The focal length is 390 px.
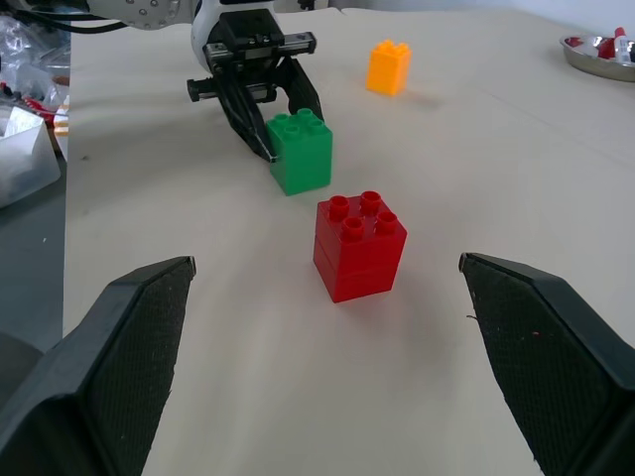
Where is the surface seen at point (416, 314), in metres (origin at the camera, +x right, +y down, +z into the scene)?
(0.047, 0.036, 0.178)

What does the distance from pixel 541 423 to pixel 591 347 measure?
0.020 m

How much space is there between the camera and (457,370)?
155 millimetres

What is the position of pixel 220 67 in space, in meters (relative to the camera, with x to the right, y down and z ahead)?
(-0.060, -0.111, 0.257)

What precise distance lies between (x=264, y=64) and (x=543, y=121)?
261 mm

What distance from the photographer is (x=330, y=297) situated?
18.1 centimetres

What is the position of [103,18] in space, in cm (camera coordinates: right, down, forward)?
(-16.1, -16.9, 30.0)

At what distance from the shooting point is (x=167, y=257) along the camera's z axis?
19.7cm

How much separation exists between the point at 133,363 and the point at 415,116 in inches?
13.15

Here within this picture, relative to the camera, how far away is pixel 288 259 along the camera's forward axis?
0.202 metres

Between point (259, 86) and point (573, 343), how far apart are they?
275 millimetres

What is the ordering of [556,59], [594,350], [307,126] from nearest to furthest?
[594,350]
[307,126]
[556,59]

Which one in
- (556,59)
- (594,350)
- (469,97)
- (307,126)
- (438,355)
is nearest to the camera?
(594,350)

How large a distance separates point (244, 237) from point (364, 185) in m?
0.091

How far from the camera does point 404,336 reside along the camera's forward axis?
168mm

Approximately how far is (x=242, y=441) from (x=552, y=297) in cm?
10.8

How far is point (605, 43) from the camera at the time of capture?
529mm

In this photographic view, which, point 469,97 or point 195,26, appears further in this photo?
point 469,97

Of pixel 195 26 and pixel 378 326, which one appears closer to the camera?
pixel 378 326

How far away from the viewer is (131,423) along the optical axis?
0.065 metres

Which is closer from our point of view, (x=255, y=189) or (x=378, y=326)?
(x=378, y=326)

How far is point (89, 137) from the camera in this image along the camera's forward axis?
28.6cm

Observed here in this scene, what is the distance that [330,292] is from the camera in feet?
0.589
